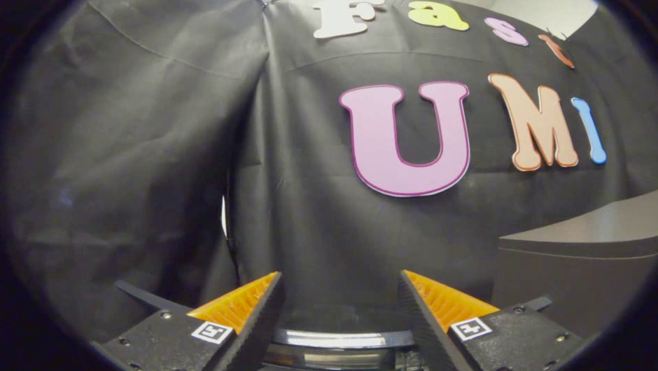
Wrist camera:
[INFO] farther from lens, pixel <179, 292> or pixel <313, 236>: pixel <313, 236>
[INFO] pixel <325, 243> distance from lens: 486 millimetres
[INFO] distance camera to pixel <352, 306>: 467 millimetres
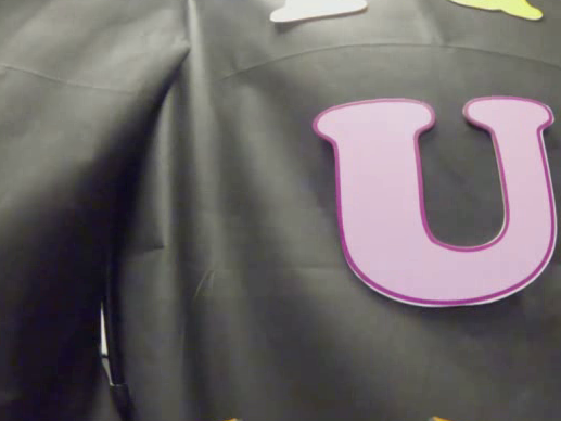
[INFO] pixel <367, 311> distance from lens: 367 millimetres
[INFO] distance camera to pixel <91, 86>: 368 millimetres
